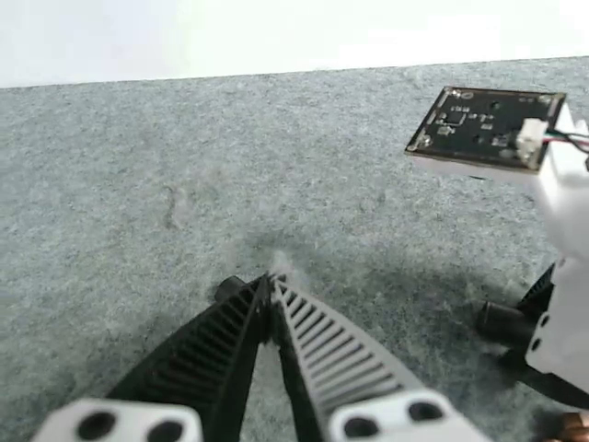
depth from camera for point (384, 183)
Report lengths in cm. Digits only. 29.4
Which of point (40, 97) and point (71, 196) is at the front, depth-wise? point (71, 196)
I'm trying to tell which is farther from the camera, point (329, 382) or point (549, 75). point (549, 75)
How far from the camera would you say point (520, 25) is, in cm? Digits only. 40.0
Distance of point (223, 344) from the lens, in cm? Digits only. 9.7
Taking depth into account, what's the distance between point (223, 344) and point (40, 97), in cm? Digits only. 42.0
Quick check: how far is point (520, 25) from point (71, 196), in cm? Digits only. 42.7
